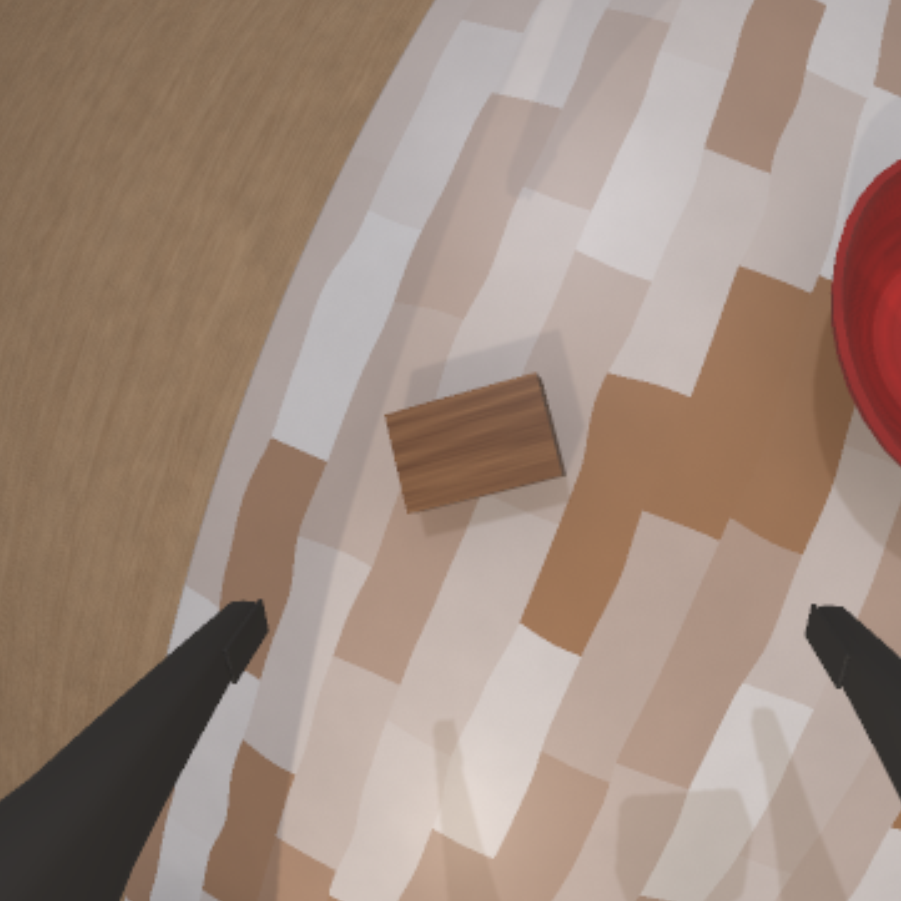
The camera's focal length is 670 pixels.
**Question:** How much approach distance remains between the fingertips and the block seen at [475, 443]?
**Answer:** 10.4 centimetres.

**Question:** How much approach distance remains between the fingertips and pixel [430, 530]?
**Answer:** 11.2 centimetres.

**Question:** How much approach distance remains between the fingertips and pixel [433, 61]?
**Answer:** 18.0 centimetres.

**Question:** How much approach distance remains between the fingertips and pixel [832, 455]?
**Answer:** 10.5 centimetres.

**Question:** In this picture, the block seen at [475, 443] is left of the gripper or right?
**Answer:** Left.

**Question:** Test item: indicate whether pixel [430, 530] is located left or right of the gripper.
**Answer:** Left.

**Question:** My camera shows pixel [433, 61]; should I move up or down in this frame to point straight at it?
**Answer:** Up.

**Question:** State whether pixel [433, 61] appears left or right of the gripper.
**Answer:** Left.

